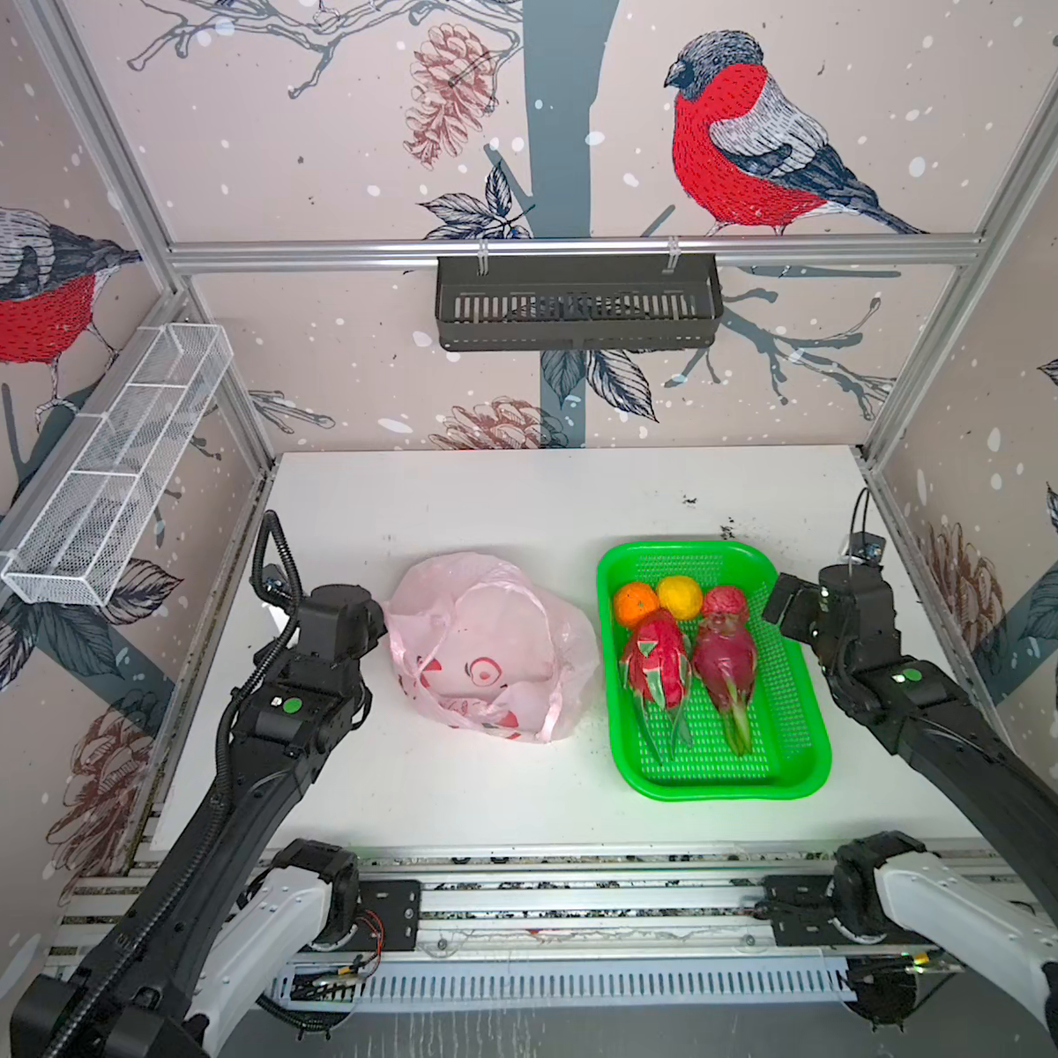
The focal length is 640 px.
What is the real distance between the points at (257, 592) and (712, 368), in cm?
86.5
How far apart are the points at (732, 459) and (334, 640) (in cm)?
89.7
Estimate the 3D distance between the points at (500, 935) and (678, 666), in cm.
38.6
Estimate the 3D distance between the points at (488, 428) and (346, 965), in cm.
86.6
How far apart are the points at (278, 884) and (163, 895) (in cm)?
20.8
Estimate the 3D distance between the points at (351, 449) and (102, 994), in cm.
97.6
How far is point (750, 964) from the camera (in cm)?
72.2
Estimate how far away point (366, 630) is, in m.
0.633
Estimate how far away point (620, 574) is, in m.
0.987
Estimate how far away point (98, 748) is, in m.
0.823
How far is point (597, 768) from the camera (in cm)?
85.7
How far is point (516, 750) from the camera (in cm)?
87.2
